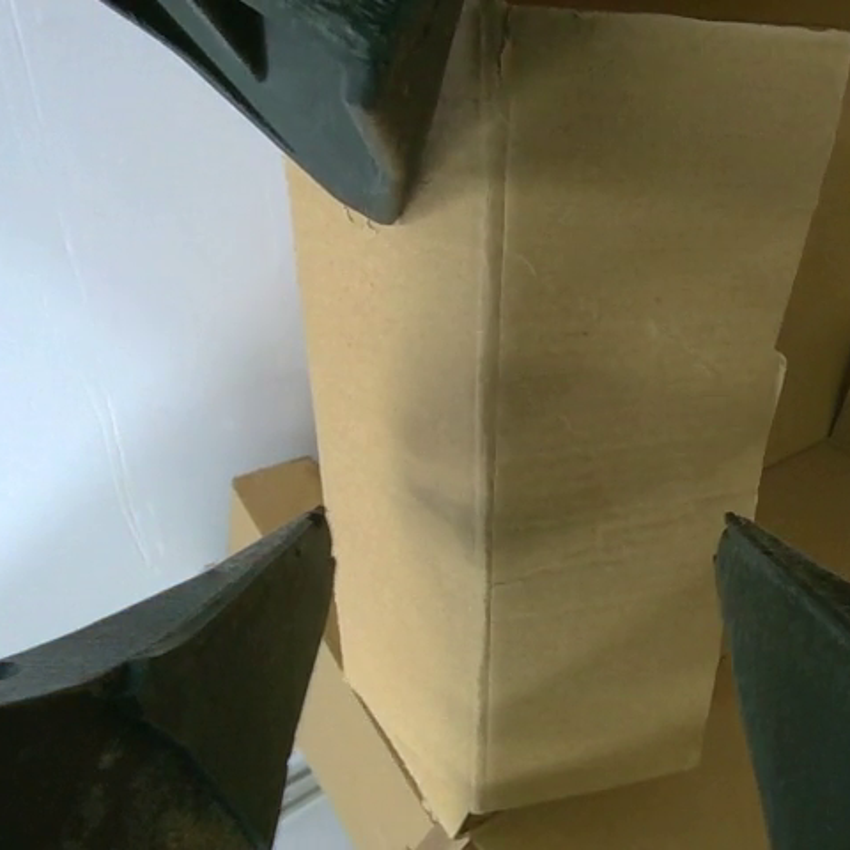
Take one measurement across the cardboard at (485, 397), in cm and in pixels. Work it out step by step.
True size ≈ 10.5 cm
Edges: (310, 360), (762, 457)
Size in pixels = sqrt((762 - 310)^2 + (457 - 360)^2) = 462 px
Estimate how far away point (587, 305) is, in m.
0.132
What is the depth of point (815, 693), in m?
0.098
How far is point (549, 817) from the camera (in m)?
0.198
